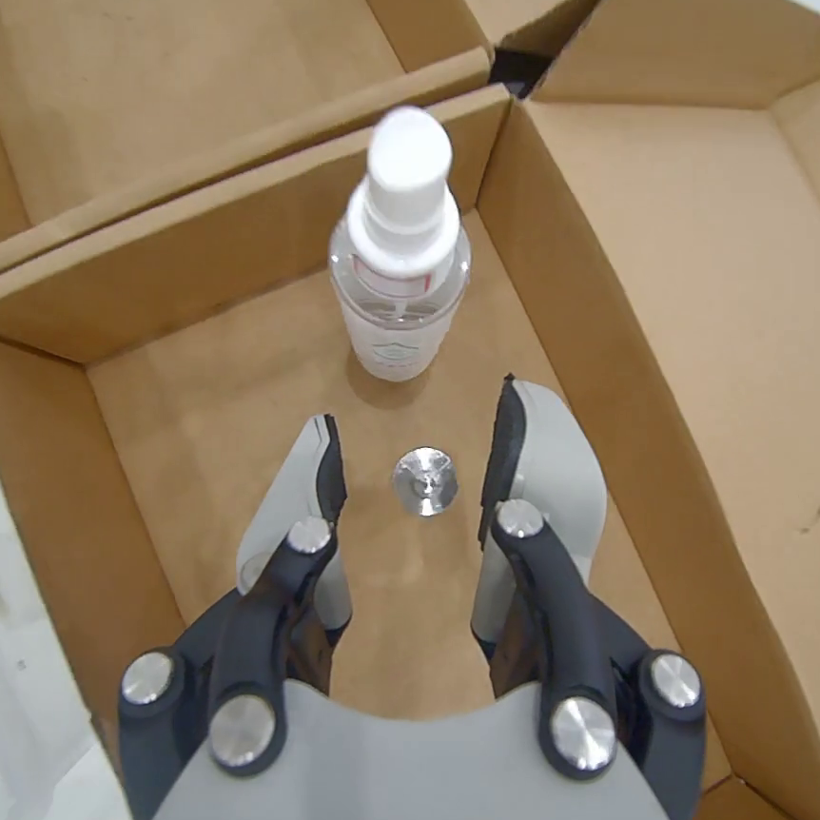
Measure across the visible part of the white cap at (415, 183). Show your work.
Actual size ~ 3.4 cm
Opposite edges: (384, 275), (437, 121)
Size in the image = sqrt((437 - 384)**2 + (275 - 121)**2) = 163 px
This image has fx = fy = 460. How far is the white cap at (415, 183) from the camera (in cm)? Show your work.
Distance from the camera = focal length * actual size / size in the image = 460 * 3.4 / 163 = 9.6 cm
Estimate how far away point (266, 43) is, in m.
0.228
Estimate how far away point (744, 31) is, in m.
0.184
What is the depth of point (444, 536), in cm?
21.2
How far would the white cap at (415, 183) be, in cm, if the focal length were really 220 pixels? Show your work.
Distance from the camera = focal length * actual size / size in the image = 220 * 3.4 / 163 = 4.6 cm
